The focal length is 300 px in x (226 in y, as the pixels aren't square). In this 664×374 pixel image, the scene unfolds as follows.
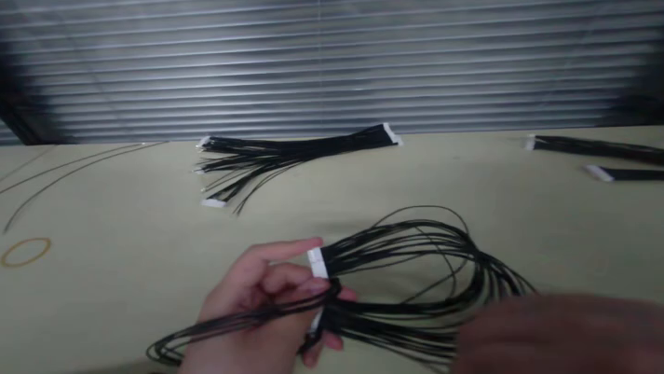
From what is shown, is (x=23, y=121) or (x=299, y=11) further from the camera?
(x=23, y=121)

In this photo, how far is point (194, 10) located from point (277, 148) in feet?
0.927

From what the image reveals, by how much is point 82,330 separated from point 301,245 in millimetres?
212

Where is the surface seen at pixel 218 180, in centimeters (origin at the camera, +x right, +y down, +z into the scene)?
(-15.6, -1.2, 38.3)

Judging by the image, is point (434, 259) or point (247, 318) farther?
point (434, 259)

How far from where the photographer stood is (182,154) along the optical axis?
43.4cm

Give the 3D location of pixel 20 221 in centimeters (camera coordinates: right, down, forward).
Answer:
(-36.8, 5.6, 29.9)

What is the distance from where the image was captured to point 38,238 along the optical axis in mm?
284

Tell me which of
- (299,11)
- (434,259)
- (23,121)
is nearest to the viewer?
(434,259)

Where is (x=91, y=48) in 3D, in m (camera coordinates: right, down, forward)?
(-0.362, -0.275, 0.357)

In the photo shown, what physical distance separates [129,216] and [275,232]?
174mm

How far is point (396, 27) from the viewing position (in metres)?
0.395

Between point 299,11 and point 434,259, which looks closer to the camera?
point 434,259

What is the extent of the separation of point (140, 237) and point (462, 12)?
53.6 centimetres

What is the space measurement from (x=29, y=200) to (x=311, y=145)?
0.400 metres

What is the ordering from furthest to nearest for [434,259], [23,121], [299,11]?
1. [23,121]
2. [299,11]
3. [434,259]

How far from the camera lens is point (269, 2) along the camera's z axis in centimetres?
34.5

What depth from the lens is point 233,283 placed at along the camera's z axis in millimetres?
176

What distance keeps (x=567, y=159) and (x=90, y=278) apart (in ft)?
1.919

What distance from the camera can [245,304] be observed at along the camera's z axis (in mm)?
176

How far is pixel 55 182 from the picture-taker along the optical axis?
0.360 meters

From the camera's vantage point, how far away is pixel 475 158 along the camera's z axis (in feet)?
1.492

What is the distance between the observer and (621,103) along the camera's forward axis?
1.833ft
